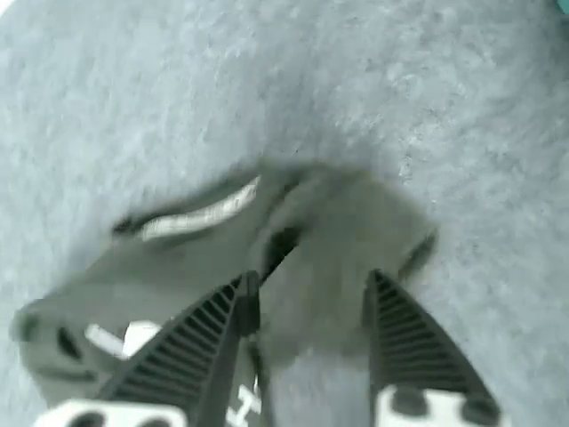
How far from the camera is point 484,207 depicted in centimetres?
25.9

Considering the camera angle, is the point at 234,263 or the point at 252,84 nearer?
the point at 234,263

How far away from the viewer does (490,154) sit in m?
0.261

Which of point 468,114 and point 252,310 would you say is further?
point 468,114

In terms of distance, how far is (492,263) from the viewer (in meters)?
0.255

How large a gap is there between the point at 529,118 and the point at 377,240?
0.129 metres

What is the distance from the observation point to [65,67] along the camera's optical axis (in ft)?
1.004

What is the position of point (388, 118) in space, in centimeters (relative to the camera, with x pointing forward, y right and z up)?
(27.1, 7.1, 6.5)

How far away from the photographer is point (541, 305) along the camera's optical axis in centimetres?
24.9

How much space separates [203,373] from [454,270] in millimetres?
212

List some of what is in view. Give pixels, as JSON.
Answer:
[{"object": "dark grey shirt", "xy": [337, 222]}]

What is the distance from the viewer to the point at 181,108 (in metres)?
0.291

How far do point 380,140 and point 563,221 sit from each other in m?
0.124

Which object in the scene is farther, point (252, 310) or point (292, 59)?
point (292, 59)

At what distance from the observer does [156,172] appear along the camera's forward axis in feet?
0.949

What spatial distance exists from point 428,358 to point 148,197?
24.2 centimetres

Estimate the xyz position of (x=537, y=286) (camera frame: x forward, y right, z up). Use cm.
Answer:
(25.1, 15.8, -4.5)

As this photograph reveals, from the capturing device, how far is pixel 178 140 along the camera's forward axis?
0.290 metres
